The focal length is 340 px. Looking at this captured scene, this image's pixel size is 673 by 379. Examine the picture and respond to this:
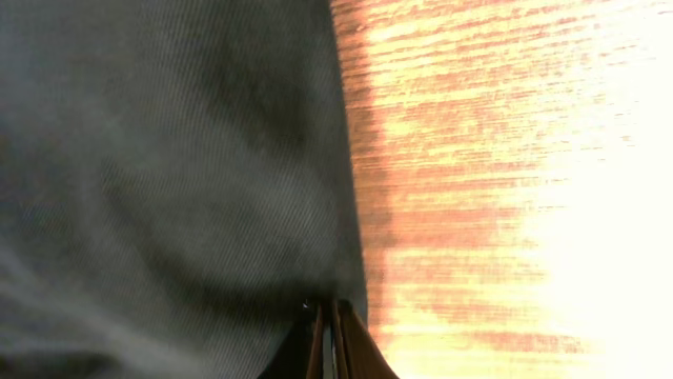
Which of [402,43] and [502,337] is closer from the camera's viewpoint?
[402,43]

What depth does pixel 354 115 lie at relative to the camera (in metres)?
0.09

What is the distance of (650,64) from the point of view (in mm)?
75

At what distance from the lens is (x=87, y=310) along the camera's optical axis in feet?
0.46

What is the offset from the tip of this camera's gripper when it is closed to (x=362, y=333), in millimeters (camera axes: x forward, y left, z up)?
(-24, -6, 5)

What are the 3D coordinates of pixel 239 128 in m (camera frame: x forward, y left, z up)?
(0.101, 0.028, 0.018)

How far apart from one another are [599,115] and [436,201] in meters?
0.04

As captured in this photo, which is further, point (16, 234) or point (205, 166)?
point (16, 234)

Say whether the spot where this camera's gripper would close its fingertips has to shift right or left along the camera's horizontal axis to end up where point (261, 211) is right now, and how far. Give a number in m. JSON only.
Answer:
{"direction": "left", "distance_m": 0.023}

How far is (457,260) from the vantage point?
0.10 m

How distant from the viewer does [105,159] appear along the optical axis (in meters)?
0.11

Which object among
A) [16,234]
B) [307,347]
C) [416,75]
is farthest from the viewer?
[16,234]

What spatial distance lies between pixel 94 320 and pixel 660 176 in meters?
0.20

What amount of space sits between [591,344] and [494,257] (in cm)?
4.5

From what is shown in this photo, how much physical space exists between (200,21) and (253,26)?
15 mm

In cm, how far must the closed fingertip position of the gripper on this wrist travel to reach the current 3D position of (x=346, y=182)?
3.7

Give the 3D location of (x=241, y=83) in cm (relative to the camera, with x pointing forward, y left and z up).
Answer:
(9.5, 2.6, 2.9)

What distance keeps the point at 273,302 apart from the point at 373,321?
0.04 meters

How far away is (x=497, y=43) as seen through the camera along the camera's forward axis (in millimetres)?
79

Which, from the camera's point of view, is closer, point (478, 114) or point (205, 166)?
point (478, 114)

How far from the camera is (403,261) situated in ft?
0.36

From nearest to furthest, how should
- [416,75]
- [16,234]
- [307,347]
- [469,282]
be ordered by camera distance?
[307,347]
[416,75]
[469,282]
[16,234]

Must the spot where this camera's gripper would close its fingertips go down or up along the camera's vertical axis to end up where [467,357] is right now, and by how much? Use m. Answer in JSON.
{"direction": "down", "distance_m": 0.025}

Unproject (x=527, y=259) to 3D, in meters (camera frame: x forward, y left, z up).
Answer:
(0.100, -0.057, -0.021)

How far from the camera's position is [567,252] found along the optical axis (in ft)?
0.32

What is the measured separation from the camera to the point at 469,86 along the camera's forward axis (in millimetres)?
84

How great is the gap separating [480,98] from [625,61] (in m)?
0.03
